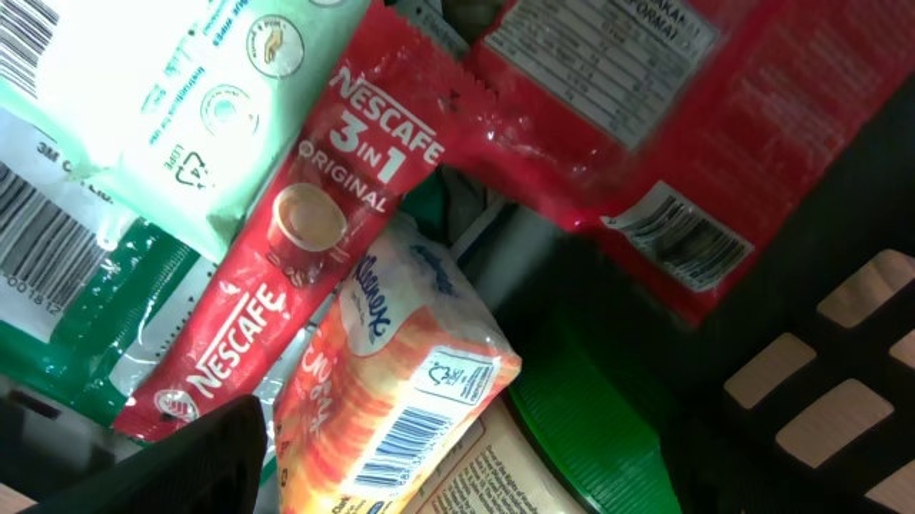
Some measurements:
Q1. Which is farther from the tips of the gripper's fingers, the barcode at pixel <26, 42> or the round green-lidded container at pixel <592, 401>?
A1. The barcode

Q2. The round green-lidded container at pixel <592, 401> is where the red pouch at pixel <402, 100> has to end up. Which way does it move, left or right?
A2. Right

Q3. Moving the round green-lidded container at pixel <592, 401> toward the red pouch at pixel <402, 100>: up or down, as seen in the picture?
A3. Up

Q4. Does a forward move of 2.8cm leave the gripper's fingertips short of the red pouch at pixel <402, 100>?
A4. Yes

